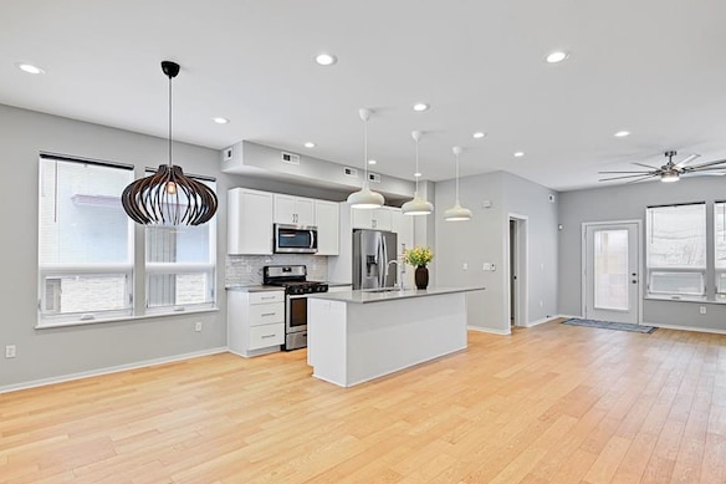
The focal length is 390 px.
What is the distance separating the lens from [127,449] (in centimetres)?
267

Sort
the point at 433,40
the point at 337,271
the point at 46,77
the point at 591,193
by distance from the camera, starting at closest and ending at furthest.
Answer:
1. the point at 433,40
2. the point at 46,77
3. the point at 337,271
4. the point at 591,193

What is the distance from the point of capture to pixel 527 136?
196 inches

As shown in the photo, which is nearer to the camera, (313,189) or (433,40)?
(433,40)

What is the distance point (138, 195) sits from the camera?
11.0ft

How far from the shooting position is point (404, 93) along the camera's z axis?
3698mm

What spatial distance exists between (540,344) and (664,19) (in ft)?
15.3

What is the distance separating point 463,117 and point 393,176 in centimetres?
305

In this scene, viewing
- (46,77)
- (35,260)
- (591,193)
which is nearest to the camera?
(46,77)

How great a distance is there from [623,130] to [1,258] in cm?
686

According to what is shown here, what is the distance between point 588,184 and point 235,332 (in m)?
7.31

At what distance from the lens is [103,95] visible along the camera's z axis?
3684mm

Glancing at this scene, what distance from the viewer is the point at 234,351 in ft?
17.7

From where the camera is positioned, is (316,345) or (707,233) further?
(707,233)

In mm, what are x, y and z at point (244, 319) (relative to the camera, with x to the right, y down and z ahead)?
(-1584, 1031, 5203)

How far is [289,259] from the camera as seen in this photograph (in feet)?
20.8

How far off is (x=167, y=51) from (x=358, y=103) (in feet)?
5.67

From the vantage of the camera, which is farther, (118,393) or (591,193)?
(591,193)

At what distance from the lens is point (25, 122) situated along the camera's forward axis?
402 centimetres

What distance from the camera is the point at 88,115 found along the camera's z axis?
165 inches

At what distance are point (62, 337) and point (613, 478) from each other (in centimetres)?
507

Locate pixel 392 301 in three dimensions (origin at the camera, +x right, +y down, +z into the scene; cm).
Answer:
(33, 68, 448)

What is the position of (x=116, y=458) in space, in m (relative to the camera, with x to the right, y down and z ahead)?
(-1.63, 1.43, 2.56)
